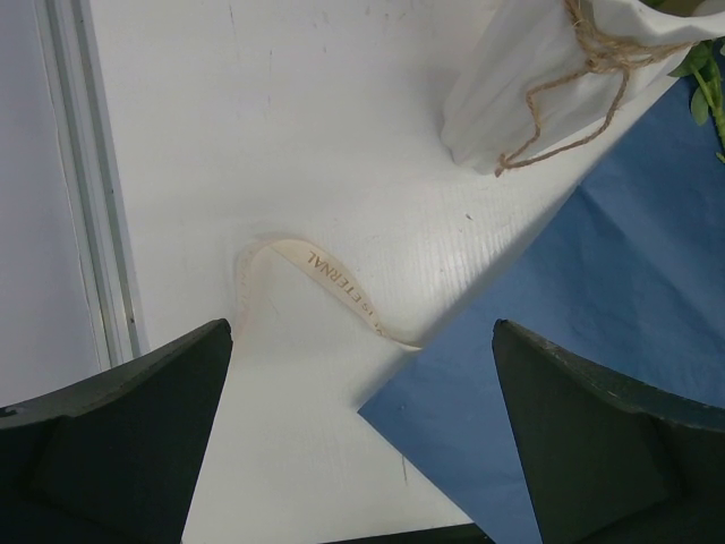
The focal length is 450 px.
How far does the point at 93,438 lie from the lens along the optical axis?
7.5 centimetres

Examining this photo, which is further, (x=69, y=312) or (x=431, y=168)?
(x=69, y=312)

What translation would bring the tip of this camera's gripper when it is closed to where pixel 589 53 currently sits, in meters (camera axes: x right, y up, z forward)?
(0.086, 0.102, 0.016)

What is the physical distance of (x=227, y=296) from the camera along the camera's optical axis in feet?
1.253

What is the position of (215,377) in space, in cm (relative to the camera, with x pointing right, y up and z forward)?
(-4.5, -3.0, 13.5)

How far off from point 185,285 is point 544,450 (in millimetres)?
341

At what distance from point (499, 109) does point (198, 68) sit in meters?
0.262

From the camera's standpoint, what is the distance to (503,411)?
380 millimetres

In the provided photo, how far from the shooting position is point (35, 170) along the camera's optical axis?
0.384m

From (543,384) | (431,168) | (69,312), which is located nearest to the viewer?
(543,384)

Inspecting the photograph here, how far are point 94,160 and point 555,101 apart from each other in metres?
0.369

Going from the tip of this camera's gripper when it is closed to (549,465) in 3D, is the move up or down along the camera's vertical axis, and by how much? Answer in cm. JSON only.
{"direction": "down", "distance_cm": 2.7}

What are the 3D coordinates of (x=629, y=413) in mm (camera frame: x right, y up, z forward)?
(44, -22, 72)

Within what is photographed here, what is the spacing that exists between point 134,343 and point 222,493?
15.5 cm

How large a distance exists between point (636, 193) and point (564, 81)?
24.0cm

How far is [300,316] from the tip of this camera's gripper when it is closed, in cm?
23.9

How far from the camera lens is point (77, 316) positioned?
1.313 ft

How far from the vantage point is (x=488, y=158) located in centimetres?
31.5

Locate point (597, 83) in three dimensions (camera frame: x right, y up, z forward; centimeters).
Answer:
(9.5, 8.0, 17.9)

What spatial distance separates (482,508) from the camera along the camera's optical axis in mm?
390

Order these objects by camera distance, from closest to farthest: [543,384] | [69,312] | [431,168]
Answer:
[543,384] < [431,168] < [69,312]

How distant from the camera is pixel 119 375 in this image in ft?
0.311

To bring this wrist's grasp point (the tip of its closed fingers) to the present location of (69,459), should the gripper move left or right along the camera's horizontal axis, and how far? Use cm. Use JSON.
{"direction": "left", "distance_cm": 4.5}

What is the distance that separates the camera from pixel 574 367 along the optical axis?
0.322 ft

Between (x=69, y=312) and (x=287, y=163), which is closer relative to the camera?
(x=287, y=163)

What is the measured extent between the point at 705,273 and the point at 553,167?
16.1 cm

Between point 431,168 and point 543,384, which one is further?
point 431,168
